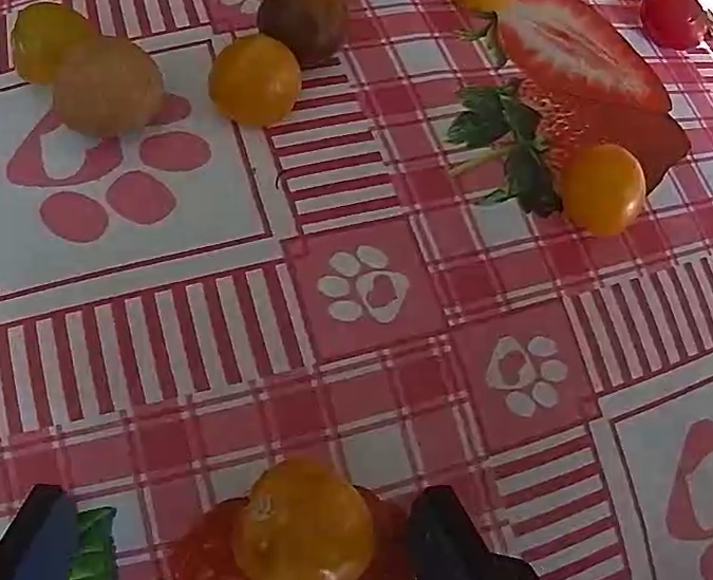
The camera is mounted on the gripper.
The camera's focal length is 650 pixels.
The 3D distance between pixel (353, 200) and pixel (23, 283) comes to 7.6 cm.
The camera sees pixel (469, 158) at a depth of 15.7 cm.
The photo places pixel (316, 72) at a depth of 16.1 cm.
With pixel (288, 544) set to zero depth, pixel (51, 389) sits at 2.1 cm.
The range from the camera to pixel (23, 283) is 12.7 cm.
